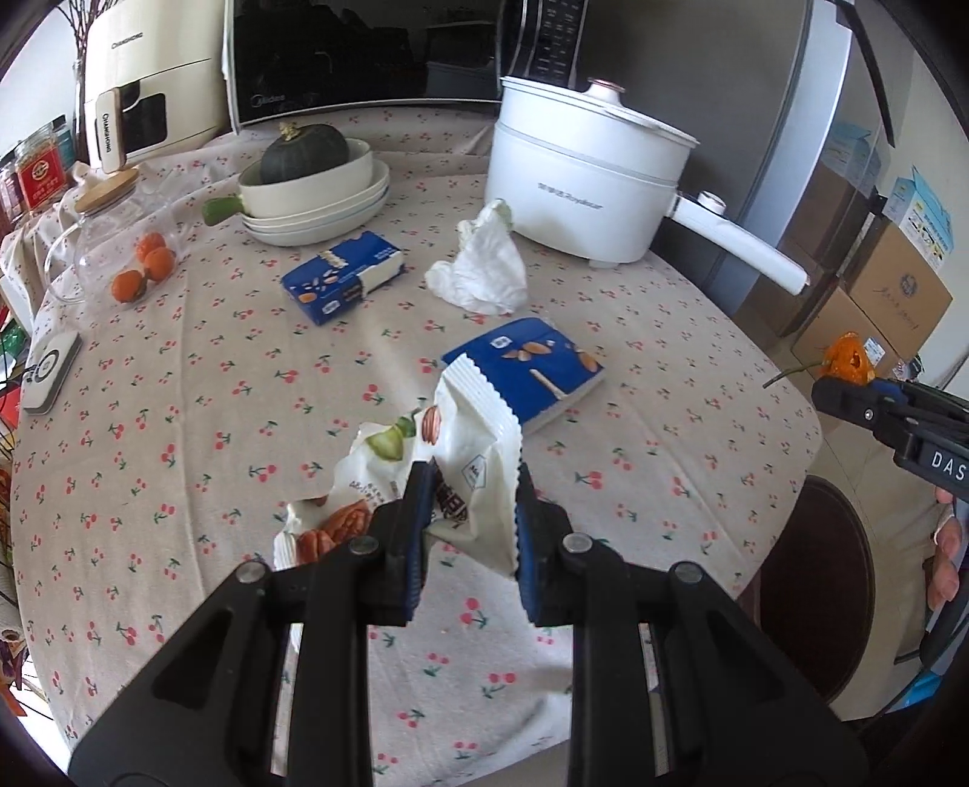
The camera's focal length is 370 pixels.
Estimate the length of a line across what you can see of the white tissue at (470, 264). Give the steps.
True size ≈ 7.5 cm
Edges: (424, 277), (518, 252)
Size in the image = √((518 - 424)² + (277 - 252)²) = 97 px
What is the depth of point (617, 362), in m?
0.279
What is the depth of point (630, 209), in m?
0.318
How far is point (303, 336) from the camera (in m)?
0.264
